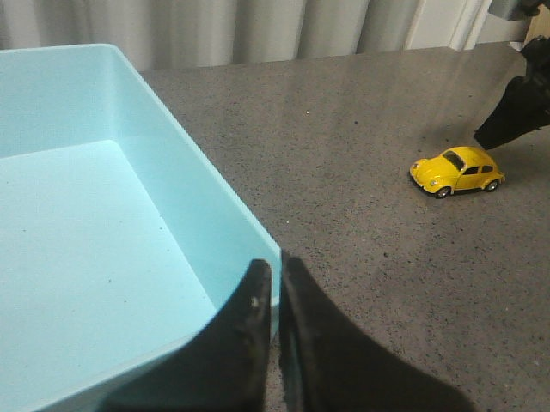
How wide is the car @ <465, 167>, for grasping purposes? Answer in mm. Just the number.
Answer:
48
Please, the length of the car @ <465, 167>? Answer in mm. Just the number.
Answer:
93
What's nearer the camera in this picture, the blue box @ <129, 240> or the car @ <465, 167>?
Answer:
blue box
